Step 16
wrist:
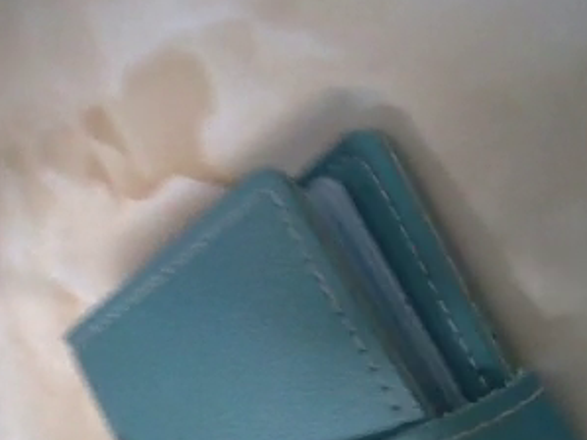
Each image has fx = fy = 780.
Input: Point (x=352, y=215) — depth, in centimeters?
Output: 11.4 cm
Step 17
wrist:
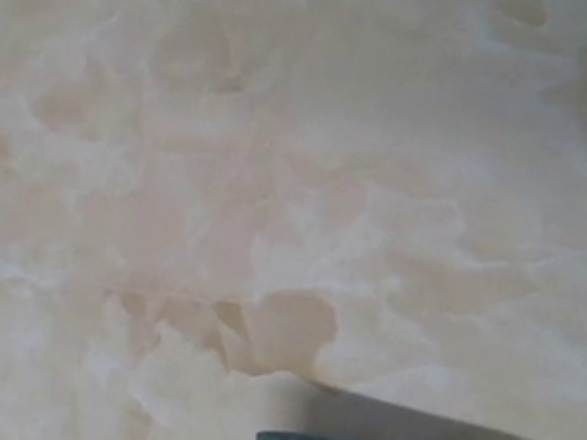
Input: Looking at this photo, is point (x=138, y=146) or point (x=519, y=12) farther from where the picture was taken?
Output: Point (x=138, y=146)
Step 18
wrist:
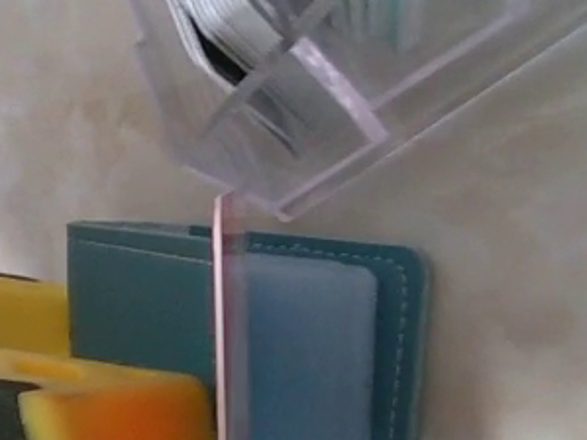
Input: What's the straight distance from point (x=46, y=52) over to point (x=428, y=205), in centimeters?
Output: 13.0 cm
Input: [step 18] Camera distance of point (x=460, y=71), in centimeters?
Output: 14.4 cm
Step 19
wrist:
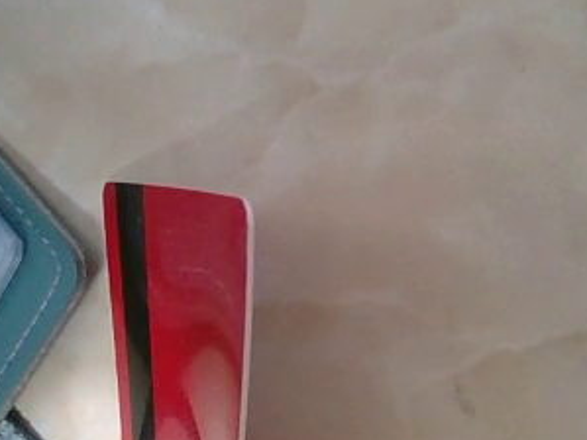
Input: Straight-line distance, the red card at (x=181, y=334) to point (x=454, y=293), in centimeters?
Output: 3.6 cm
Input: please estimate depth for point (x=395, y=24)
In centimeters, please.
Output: 9.8 cm
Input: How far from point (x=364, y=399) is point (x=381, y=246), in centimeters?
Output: 2.2 cm
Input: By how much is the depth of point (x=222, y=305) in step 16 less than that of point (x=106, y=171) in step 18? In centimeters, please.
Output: 8.5 cm
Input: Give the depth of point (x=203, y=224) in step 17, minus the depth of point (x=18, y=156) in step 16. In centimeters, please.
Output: 5.6 cm
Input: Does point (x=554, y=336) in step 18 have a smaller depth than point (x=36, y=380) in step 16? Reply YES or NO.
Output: YES
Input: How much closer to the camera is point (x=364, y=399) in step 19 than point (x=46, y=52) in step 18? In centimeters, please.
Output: 11.4 cm
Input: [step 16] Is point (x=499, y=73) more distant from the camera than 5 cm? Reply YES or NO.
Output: YES
